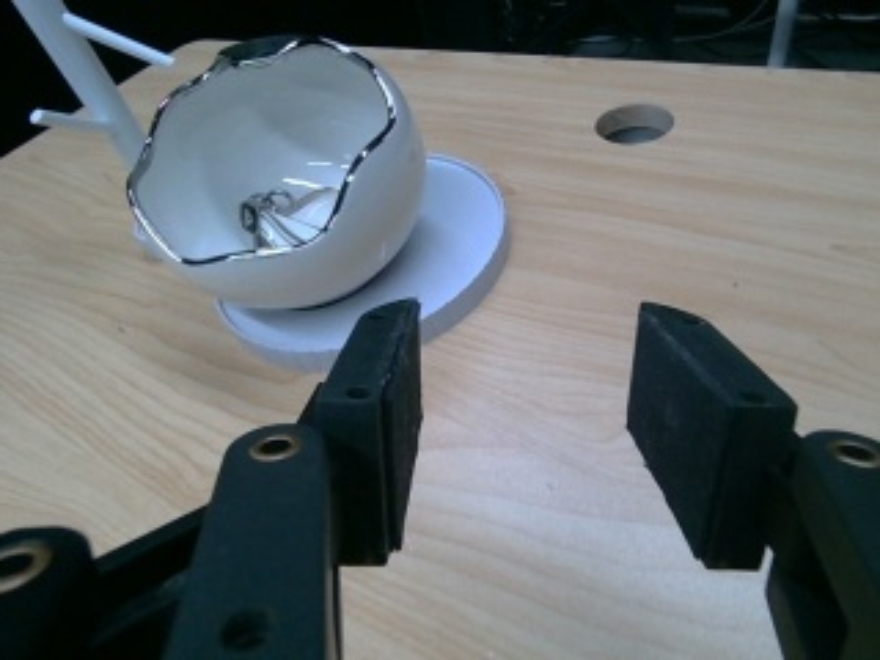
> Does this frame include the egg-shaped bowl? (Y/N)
Y
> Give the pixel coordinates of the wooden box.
I can't tell, because I don't see any wooden box.
